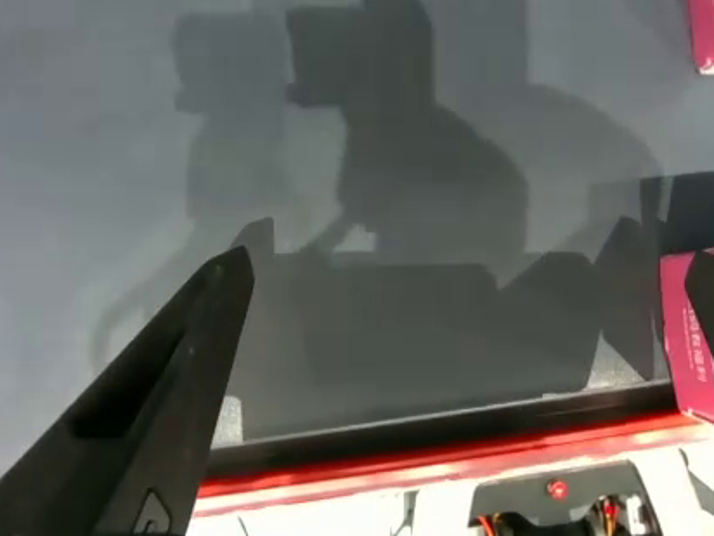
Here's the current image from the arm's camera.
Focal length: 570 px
### distance from camera to the spot at [77, 422]?
[A] 0.240 m
[B] 0.142 m
[C] 0.084 m
[C]

### Is it more than 0.2 m from the camera to the spot at [487, 59]?
[A] No
[B] Yes
[A]

### If you stretched a string from the spot at [77, 422] straight to the spot at [510, 399], how long would it be?
[A] 0.202 m
[B] 0.289 m
[C] 0.099 m
[D] 0.142 m
[C]

### checking depth order, the spot at [683, 535] or the spot at [605, 385] nearer the camera?
[A] the spot at [683, 535]
[B] the spot at [605, 385]
[B]

### I need to know if the spot at [309, 127] is closer than 0.2 m to the camera.
[A] Yes
[B] No
[A]

### Along the viewing direction, how far away is the spot at [510, 399]?
[A] 0.258 m
[B] 0.143 m
[C] 0.466 m
[B]

### Does the spot at [468, 205] lie beyond 0.2 m of the camera?
[A] Yes
[B] No
[B]

